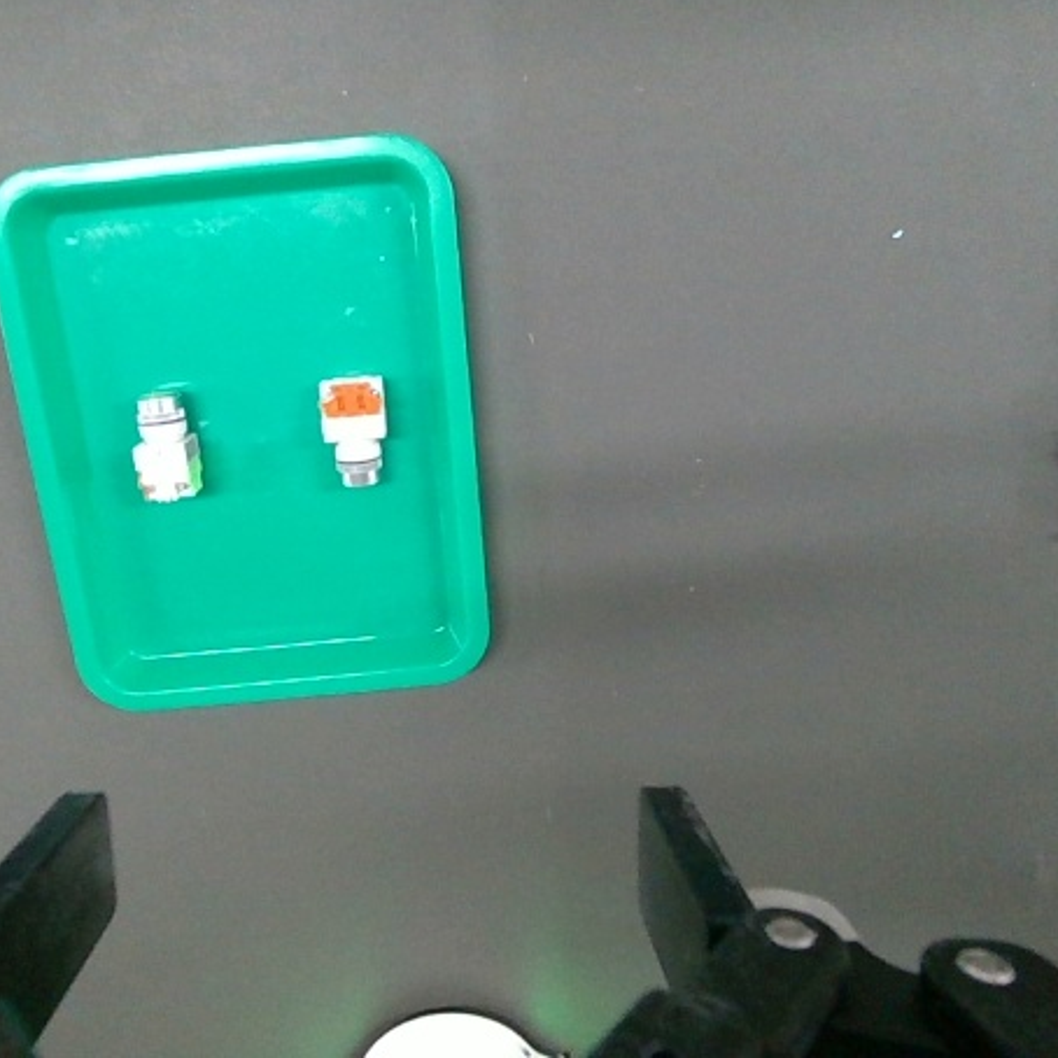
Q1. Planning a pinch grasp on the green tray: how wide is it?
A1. 26.2 centimetres

